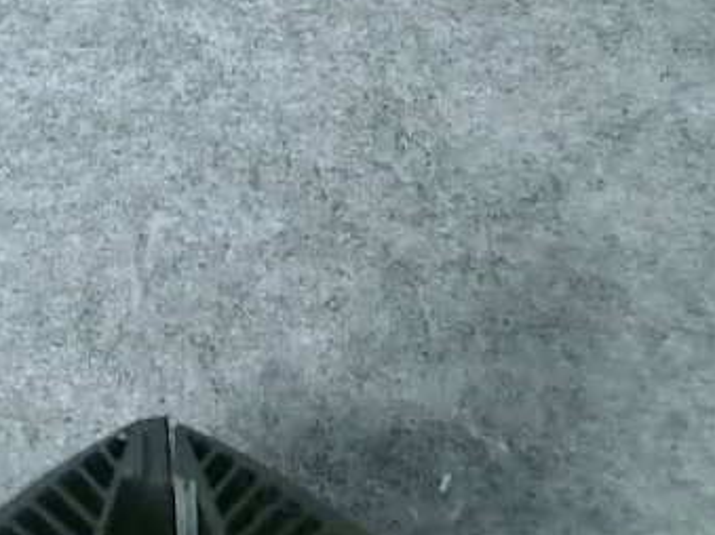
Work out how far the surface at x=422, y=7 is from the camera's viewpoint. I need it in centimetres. 23.0 cm
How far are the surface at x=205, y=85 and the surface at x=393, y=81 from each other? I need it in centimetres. 4.3 cm
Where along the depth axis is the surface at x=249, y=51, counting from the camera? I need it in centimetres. 22.1 cm
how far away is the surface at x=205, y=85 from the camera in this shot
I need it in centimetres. 21.6 cm
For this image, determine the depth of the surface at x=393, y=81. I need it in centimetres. 22.2 cm
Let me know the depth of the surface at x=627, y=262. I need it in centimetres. 20.9 cm
